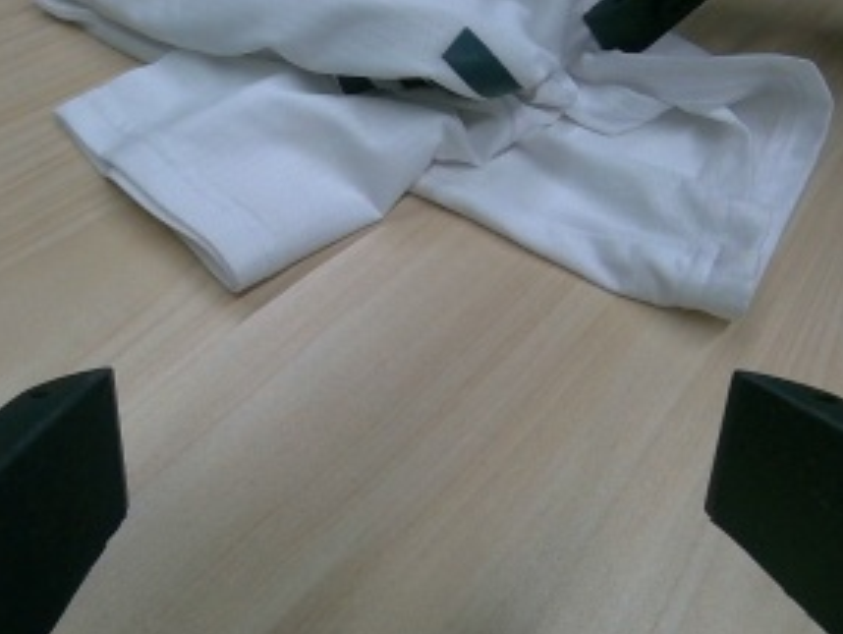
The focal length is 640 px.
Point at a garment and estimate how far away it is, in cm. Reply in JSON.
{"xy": [313, 107], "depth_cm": 20.6}
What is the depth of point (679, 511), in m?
0.156
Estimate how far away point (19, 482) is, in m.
0.067
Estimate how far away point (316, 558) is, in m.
0.144
